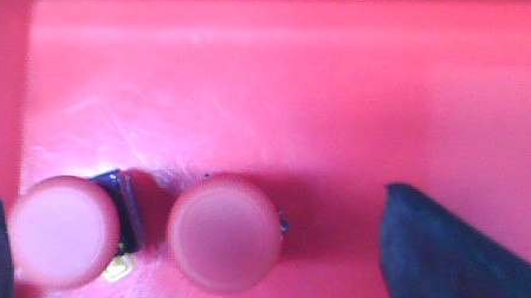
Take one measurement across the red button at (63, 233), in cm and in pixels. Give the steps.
Physical size ≈ 3.6 cm
Opposite edges: (63, 176), (63, 286)
Size in the image = 286 - 176 = 110 px
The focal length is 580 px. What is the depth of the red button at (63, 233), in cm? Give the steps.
Distance from the camera = focal length * physical size / size in the image = 580 * 3.6 / 110 = 19.0 cm
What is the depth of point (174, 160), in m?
0.27
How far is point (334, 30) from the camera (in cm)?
27.4
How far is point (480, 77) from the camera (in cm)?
26.6
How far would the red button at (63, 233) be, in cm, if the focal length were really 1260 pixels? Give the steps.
Distance from the camera = focal length * physical size / size in the image = 1260 * 3.6 / 110 = 41.2 cm
